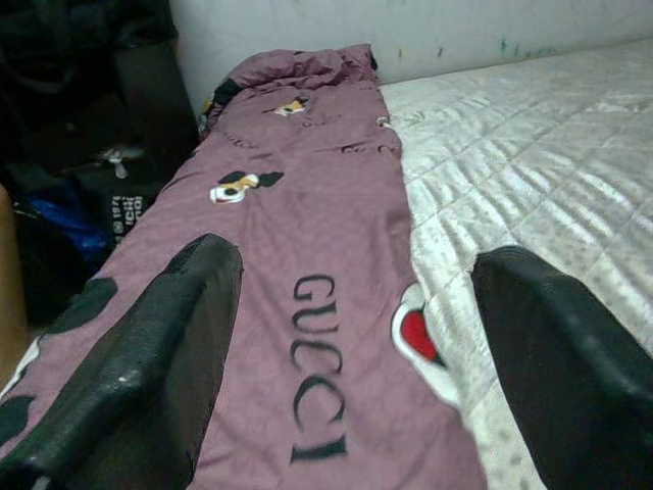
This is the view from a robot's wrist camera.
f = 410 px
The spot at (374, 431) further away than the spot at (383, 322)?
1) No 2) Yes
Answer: 1) No
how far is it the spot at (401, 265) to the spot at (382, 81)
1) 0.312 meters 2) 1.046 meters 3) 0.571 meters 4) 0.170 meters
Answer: 2) 1.046 meters
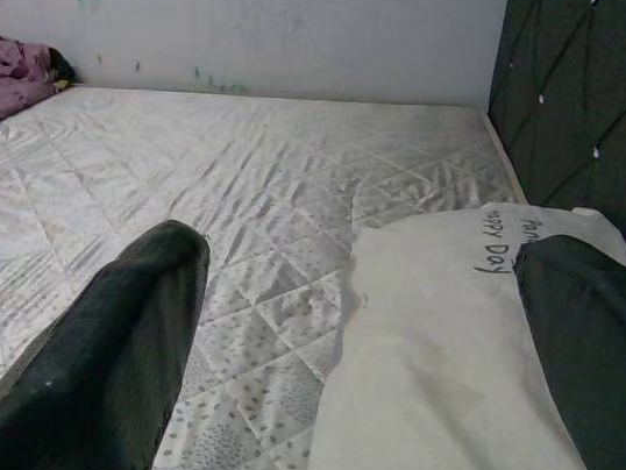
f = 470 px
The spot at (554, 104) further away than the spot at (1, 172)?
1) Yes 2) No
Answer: 2) No
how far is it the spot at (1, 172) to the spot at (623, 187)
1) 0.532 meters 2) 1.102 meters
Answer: 2) 1.102 meters
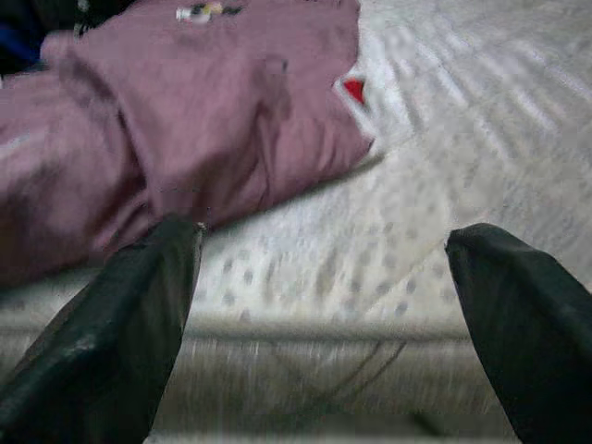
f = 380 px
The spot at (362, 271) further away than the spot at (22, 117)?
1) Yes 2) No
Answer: 2) No
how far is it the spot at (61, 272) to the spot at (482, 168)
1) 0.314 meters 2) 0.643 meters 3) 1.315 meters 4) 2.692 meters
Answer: 1) 0.314 meters
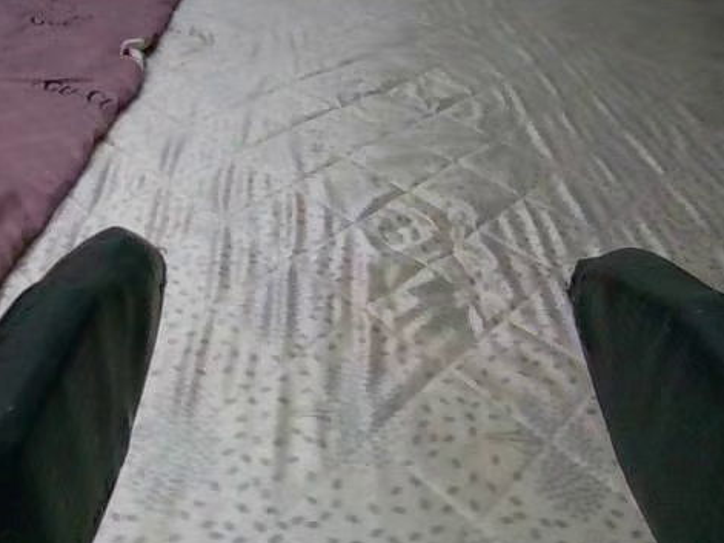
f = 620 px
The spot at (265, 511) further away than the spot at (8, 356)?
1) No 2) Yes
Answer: 2) Yes
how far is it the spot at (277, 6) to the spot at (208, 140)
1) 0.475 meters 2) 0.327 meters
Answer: 1) 0.475 meters
